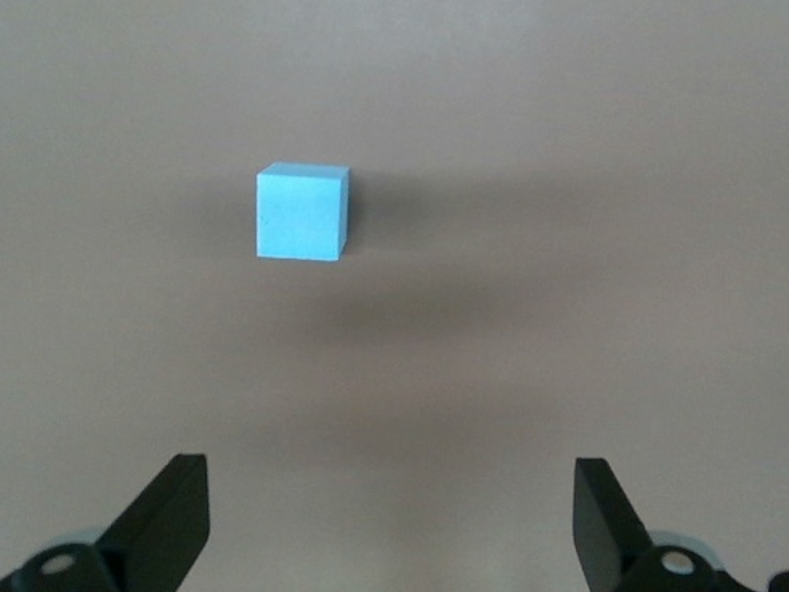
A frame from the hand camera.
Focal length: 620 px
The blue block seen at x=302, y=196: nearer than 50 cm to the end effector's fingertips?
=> Yes
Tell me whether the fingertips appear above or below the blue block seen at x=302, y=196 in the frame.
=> Below
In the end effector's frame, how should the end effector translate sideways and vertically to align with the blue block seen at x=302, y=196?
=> 8.3 cm left / 6.5 cm up
